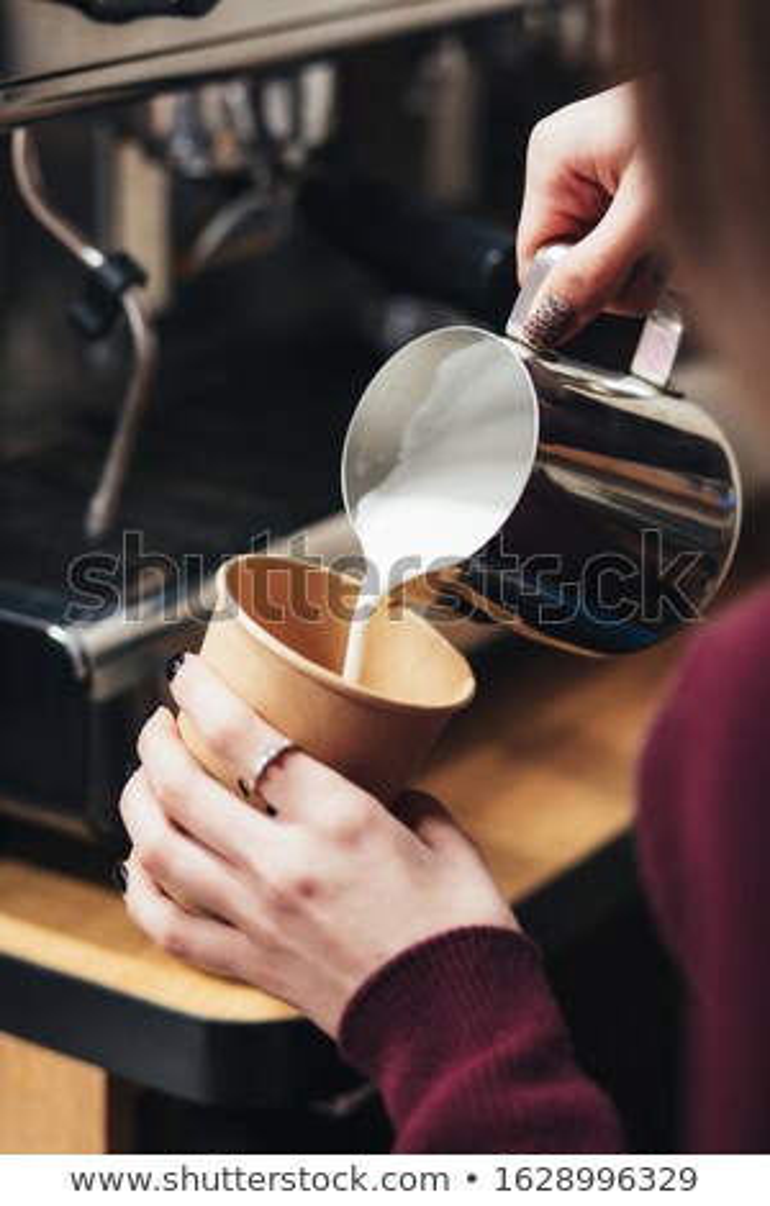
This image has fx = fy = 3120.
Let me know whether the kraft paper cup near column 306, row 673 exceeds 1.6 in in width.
Yes.
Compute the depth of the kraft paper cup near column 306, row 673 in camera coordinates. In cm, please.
It's about 91.0 cm away.
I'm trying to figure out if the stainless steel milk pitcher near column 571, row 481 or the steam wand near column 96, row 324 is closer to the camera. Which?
The nearer one is the stainless steel milk pitcher.
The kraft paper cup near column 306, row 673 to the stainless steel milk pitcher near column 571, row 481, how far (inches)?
They're about 4.1 in apart.
